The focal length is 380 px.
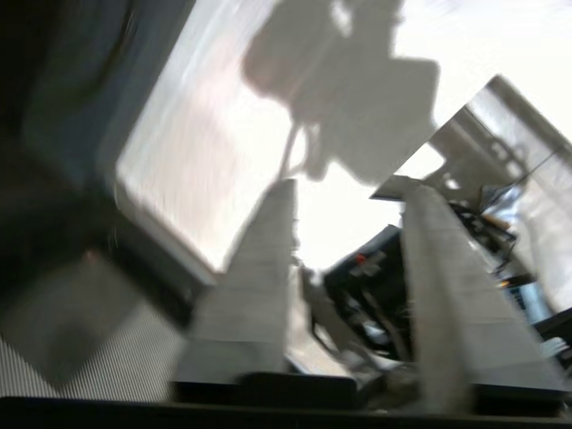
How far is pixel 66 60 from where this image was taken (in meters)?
0.406

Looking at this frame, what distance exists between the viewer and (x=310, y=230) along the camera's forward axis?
383mm

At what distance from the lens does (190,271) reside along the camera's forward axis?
1.440 feet

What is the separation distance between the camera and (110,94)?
1.345 feet

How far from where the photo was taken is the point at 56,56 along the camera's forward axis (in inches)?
15.97

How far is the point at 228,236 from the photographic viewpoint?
0.417m

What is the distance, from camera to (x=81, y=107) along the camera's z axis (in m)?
0.415
